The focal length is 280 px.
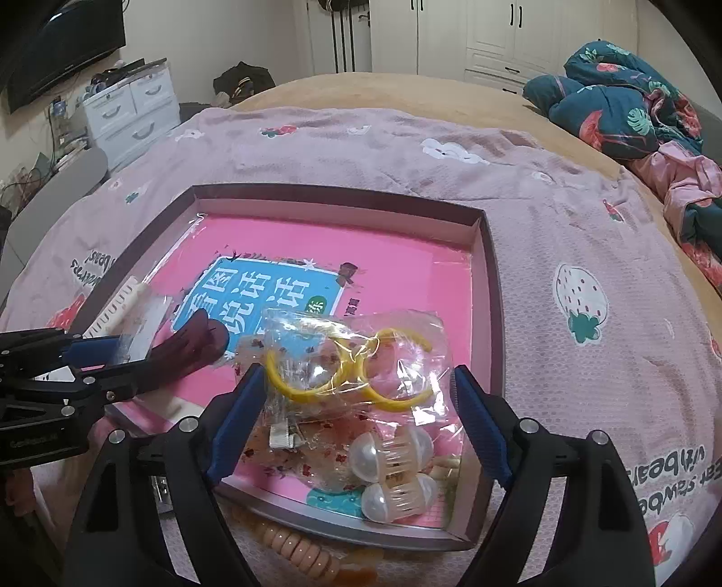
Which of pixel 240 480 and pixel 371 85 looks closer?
pixel 240 480

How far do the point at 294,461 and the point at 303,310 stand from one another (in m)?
0.099

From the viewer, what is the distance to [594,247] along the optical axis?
20.3 cm

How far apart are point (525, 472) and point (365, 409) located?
79 millimetres

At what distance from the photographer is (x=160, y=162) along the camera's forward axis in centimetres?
39.6

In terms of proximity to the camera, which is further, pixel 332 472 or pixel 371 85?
pixel 371 85

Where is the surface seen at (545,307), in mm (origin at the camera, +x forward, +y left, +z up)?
(168, -136, -7)

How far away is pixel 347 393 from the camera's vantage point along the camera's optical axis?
12.0 cm

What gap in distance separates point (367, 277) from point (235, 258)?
4.64 inches

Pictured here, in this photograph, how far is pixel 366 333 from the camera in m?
0.137

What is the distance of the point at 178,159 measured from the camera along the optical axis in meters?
0.387

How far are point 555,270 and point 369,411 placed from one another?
0.186 meters

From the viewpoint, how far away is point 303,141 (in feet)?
1.188

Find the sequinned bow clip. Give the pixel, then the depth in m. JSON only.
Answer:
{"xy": [289, 451], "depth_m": 0.113}

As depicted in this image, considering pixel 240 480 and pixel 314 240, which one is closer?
pixel 240 480

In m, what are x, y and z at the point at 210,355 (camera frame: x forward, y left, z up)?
(0.161, 0.097, -0.038)

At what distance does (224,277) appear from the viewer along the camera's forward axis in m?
0.209

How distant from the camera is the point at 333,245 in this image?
23.1 centimetres
